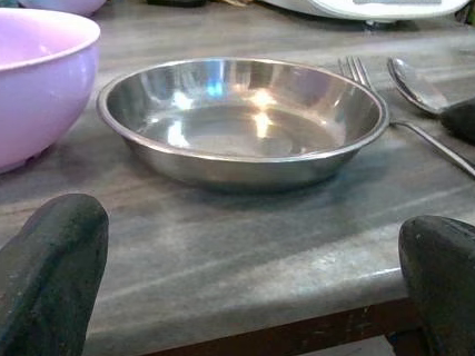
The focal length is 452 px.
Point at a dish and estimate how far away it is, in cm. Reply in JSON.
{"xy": [241, 120], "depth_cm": 28.5}
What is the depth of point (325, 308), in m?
0.17
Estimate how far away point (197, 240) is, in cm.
19.1
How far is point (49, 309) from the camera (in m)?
0.07
